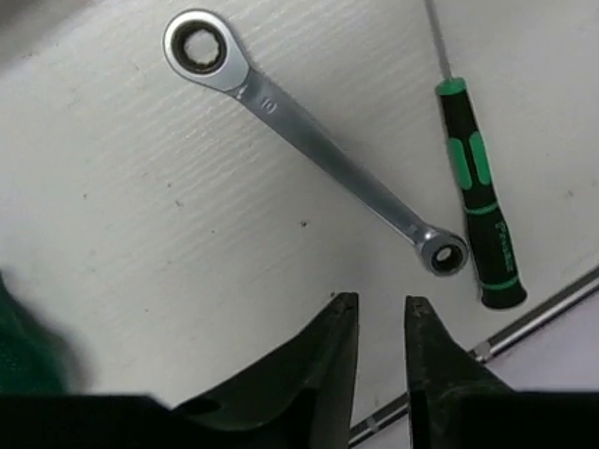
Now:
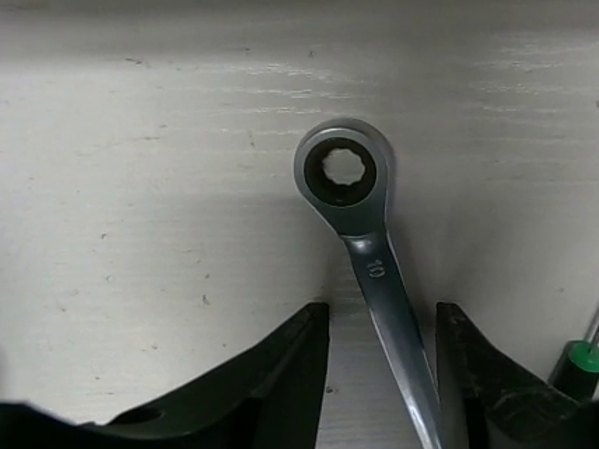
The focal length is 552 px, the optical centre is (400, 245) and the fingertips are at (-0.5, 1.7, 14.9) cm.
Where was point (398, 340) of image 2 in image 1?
[326, 157]
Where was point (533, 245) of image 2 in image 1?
[362, 27]
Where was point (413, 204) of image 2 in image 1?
[264, 46]
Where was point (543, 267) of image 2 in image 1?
[380, 39]
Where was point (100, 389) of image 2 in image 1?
[154, 318]
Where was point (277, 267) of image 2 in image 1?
[211, 149]
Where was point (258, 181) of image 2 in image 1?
[157, 93]
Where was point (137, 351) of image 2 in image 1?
[160, 273]
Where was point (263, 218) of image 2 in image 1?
[179, 118]
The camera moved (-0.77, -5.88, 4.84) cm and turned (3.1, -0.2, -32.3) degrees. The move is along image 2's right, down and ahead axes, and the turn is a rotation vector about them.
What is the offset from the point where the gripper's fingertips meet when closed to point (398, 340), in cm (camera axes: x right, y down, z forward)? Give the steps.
In image 1: (326, 157)
Lens distortion: small
Without the rotation = (326, 157) rotated by (-3.1, 0.2, 32.3) degrees = (378, 161)
Parallax in y = 161 − 340 = -179 px
Pixels from centre = 161 − 245 = -84 px
Depth = (focal length × move down − pixels from centre × move ahead) ÷ parallax = (552 × (-5.88) − (-84) × 4.84) ÷ (-179) = (-3245.76 − (-406.56)) ÷ (-179) = -2839.2 ÷ (-179) = 15.9 cm
Right of the camera = (x − centre x) × depth ÷ focal length = (398 − 400) × 15.9 ÷ 552 = -0.1 cm
Down from the camera = (y − centre y) × depth ÷ focal length = (340 − 245) × 15.9 ÷ 552 = 2.7 cm
From the fingertips = (right, down, depth) − fingertips = (-0.1, 2.7, 15.9) − (-0.5, 1.7, 14.9) = (0.4, 1.0, 1.0) cm
Would closing now pinch that exact spot? maybe
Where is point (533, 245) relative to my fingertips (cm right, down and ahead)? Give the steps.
In image 1: (362, 27)
Lens distortion: small
Without the rotation = (362, 27) rotated by (-3.1, 0.2, 32.3) degrees = (476, 73)
Parallax in y = 73 − 245 = -172 px
Pixels from centre = 73 − 245 = -172 px
Depth = (focal length × move down − pixels from centre × move ahead) ÷ parallax = (552 × (-5.88) − (-172) × 4.84) ÷ (-172) = (-3245.76 − (-832.48)) ÷ (-172) = -2413.28 ÷ (-172) = 14.0 cm
Right of the camera = (x − centre x) × depth ÷ focal length = (533 − 400) × 14.0 ÷ 552 = 3.4 cm
Down from the camera = (y − centre y) × depth ÷ focal length = (245 − 245) × 14.0 ÷ 552 = 0.0 cm
From the fingertips = (right, down, depth) − fingertips = (3.4, 0.0, 14.0) − (-0.5, 1.7, 14.9) = (3.9, -1.7, -0.9) cm
Would closing now pinch that exact spot? maybe
